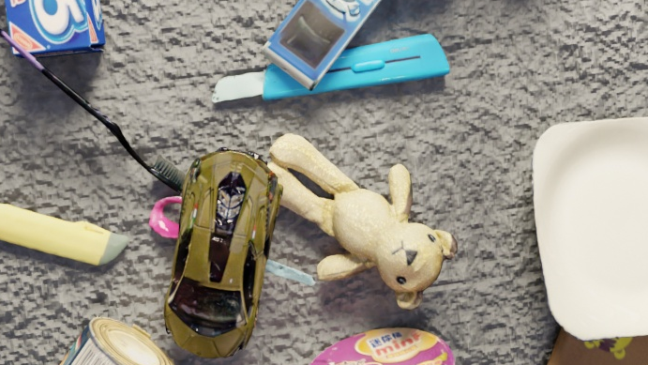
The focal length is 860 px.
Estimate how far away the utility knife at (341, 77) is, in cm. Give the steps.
Opposite edges: (213, 92), (445, 53)
Real size parallel to the image plane ≈ 17.9 cm
Size in the image = sqrt((445 - 213)^2 + (92 - 53)^2) = 235 px
Distance from the camera = focal length * real size / size in the image = 860 * 17.9 / 235 = 65.5 cm
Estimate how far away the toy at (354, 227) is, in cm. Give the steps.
Opposite edges: (278, 182), (457, 244)
Real size parallel to the image plane ≈ 14.0 cm
Size in the image = sqrt((457 - 278)^2 + (244 - 182)^2) = 189 px
Distance from the camera = focal length * real size / size in the image = 860 * 14.0 / 189 = 63.7 cm
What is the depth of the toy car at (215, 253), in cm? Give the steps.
Opposite edges: (240, 151), (197, 355)
Real size parallel to the image plane ≈ 14.9 cm
Size in the image = sqrt((240 - 197)^2 + (355 - 151)^2) = 208 px
Distance from the camera = focal length * real size / size in the image = 860 * 14.9 / 208 = 61.6 cm
